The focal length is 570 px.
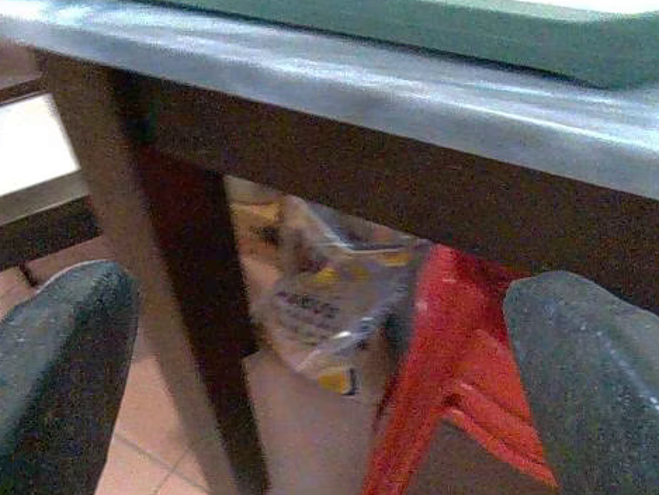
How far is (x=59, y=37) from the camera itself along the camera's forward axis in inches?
9.88

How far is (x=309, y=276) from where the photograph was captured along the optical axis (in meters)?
0.776

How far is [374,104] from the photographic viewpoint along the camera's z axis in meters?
0.190

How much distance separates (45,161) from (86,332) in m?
0.731

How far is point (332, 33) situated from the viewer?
21.3 cm

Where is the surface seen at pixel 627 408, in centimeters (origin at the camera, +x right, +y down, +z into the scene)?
(3.5, 1.9, 6.8)

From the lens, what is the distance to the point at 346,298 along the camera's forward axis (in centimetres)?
78.7

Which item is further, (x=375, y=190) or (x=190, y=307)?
(x=190, y=307)

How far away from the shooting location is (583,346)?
77mm

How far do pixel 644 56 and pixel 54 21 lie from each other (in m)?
0.226

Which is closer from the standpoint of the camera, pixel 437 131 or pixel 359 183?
pixel 437 131

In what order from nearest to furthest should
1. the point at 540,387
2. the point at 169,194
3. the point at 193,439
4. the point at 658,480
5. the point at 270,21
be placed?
the point at 658,480 → the point at 540,387 → the point at 270,21 → the point at 169,194 → the point at 193,439

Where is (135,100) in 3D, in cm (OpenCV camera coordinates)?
(-11.0, -8.3, 32.3)

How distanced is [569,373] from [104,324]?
0.066 meters

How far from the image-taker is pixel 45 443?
6.2cm

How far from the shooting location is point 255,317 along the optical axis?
0.930m

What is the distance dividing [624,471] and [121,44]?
0.230m

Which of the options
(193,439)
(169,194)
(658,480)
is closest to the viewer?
(658,480)

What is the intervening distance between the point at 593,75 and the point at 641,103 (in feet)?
0.052

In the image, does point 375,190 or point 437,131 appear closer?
point 437,131

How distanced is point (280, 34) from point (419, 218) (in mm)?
96

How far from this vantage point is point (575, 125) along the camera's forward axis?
16.3cm

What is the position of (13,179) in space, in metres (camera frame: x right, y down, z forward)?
(-0.388, -0.084, 0.683)
